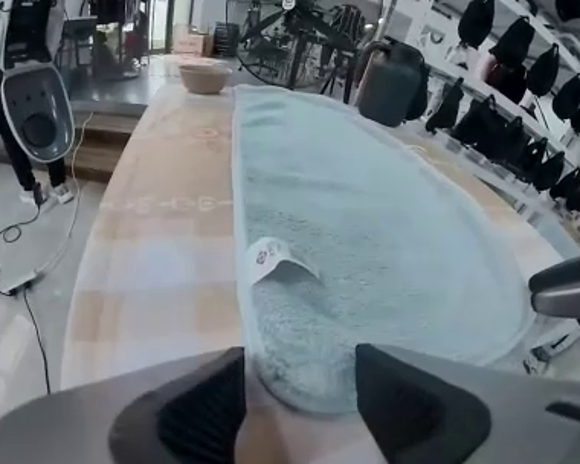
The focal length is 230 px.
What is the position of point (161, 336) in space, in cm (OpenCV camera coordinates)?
(-6.7, 5.4, 10.5)

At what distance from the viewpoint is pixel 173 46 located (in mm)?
3890

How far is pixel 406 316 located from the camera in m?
0.136

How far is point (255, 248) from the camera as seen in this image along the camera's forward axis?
157mm

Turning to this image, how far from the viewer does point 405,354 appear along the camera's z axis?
0.074 metres

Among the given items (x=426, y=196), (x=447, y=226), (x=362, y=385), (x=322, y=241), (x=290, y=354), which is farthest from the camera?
(x=426, y=196)

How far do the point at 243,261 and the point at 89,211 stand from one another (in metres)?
1.463

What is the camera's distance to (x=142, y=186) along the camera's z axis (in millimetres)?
186

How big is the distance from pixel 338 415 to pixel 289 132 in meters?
0.347

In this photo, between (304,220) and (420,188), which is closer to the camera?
(304,220)

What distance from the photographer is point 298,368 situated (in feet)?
0.353

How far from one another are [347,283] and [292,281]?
0.123ft

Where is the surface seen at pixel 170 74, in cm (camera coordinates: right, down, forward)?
(-160.0, -210.2, 253.0)

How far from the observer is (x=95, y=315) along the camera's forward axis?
102 mm

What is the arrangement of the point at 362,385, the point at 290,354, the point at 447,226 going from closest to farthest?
1. the point at 362,385
2. the point at 290,354
3. the point at 447,226

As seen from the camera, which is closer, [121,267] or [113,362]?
[113,362]

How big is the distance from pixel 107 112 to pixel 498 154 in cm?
282.8

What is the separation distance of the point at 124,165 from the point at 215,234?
141mm

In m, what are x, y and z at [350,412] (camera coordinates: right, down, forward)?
(0.030, 0.092, 0.097)

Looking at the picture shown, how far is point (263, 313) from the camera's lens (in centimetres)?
12.6

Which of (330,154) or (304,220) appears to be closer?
(304,220)

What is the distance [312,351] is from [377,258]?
73 mm

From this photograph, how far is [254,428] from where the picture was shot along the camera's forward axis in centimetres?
8.5
